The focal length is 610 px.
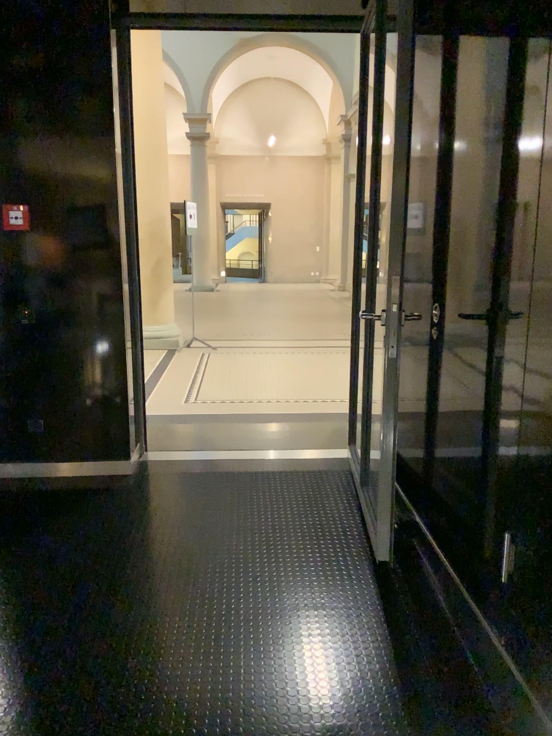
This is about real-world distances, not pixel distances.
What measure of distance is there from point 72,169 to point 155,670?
8.14ft

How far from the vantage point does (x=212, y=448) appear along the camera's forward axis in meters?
4.07

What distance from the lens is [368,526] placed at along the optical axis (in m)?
2.80

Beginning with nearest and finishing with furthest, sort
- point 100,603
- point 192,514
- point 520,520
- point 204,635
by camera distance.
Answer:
point 520,520, point 204,635, point 100,603, point 192,514

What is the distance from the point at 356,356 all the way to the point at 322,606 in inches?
48.8

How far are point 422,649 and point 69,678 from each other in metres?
1.22

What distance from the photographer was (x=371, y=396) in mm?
3123

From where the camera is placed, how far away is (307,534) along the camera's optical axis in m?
2.95

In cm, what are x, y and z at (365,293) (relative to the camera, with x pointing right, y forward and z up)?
(45, 303, 33)

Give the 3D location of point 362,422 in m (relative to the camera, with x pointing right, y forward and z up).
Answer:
(0.46, 3.20, -0.33)

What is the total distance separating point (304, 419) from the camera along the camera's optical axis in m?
4.62

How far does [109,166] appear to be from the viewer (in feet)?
10.7

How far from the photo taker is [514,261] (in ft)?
7.70

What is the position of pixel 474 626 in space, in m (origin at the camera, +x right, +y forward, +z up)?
(0.71, 2.16, -0.94)

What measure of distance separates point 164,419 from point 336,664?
2792 mm

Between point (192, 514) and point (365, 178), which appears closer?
point (365, 178)

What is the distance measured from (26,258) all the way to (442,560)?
2593mm

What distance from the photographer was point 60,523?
9.90 ft

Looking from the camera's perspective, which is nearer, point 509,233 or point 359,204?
point 509,233

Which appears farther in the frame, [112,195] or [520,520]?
[112,195]

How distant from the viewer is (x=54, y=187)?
10.7 ft

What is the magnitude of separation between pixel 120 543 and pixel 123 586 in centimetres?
35

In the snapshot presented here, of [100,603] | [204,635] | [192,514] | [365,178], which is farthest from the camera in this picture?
[192,514]
